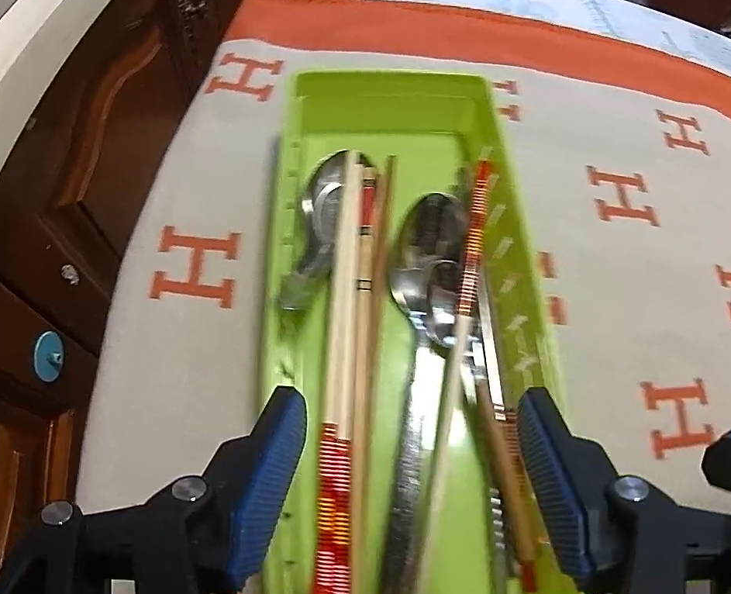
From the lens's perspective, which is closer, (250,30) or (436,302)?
(436,302)

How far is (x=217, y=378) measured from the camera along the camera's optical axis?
0.727 feet

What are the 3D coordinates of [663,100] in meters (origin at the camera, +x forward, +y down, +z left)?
(0.330, -0.169, -0.256)

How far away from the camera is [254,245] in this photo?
25.4cm

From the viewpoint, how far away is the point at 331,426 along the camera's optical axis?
201 millimetres

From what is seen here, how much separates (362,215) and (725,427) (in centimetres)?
24.5

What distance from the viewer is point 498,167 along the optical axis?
0.778 feet

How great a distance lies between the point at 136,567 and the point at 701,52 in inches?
24.31

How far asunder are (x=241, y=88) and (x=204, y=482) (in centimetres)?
28.7

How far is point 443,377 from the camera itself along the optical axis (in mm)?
223

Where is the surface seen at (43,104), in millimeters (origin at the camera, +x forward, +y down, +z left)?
(251, -124, 224)

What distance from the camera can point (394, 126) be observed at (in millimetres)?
287

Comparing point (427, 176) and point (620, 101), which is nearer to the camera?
point (427, 176)

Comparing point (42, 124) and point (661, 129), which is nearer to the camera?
point (42, 124)

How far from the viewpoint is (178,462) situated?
0.665 ft

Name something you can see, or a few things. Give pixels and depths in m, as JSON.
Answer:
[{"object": "long lime-green plastic utensil tray", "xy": [387, 105], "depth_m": 0.274}, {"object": "single red-banded chopstick", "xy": [465, 307], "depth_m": 0.221}]

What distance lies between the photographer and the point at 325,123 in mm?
282

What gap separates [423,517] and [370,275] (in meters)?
0.117
